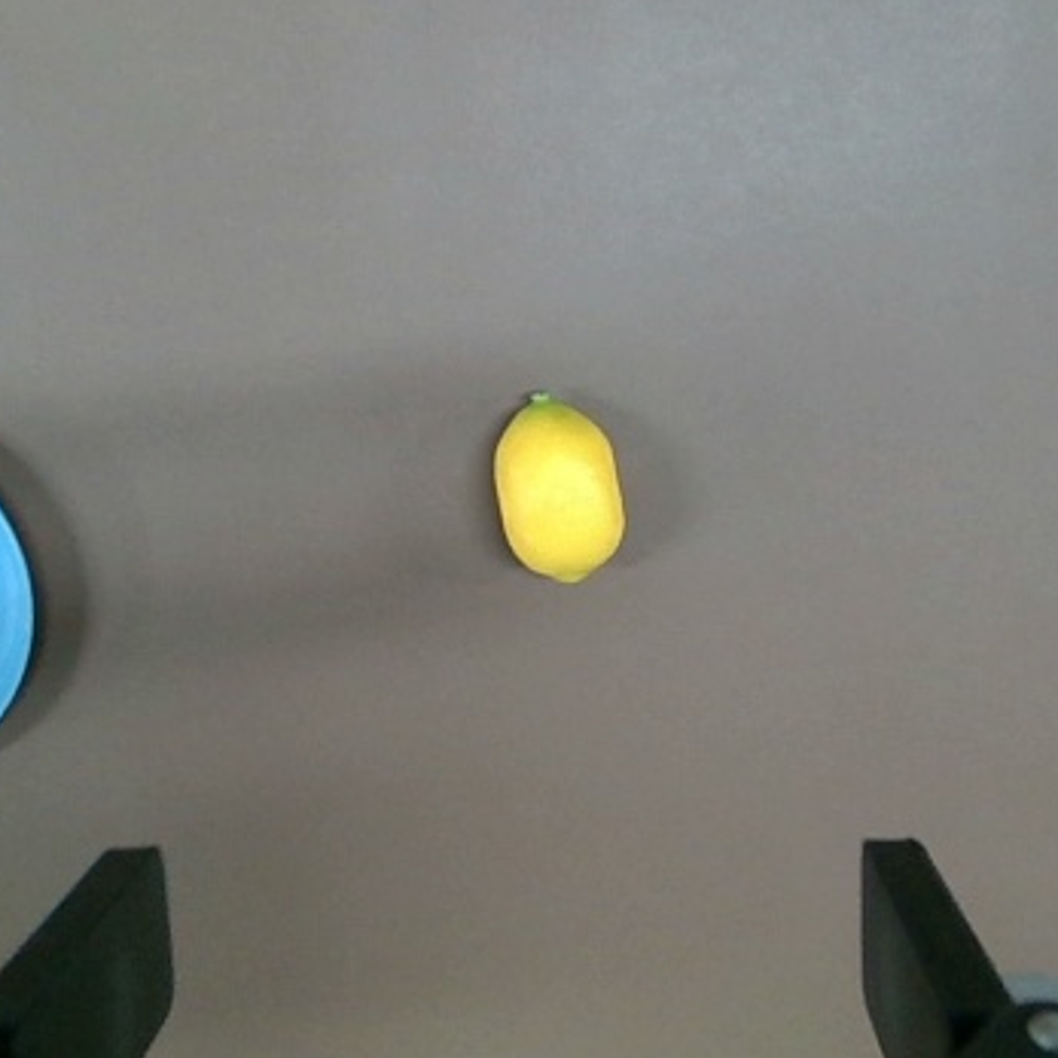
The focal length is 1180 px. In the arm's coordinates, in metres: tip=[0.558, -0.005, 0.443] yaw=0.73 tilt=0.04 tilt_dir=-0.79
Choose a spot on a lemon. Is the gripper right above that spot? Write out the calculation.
Lemon: at (559, 486)
Going straight down, the gripper lands at: (562, 423)
Error right in the picture ~ -0.001 m
Error up in the picture ~ -0.027 m
Picture right, in the arm's axes = (cos(yaw), sin(yaw)) = (cos(0.73), sin(0.73)) = (0.745, 0.667)
Picture up, in the arm's axes = (-sin(yaw), cos(yaw)) = (-0.667, 0.745)
Move = error right * picture right + error up * picture up = -0.001 * (0.745, 0.667) + (-0.027) * (-0.667, 0.745) = (0.017, -0.021) m
New position = tip + move = (0.558, -0.005) + (0.017, -0.021) = (0.575, -0.026) m
Length of the move = sqrt(0.017**2 + (-0.021)**2) = 0.027 m
Lined up (within 0.02 m)? 0.027 >= 0.02, so no
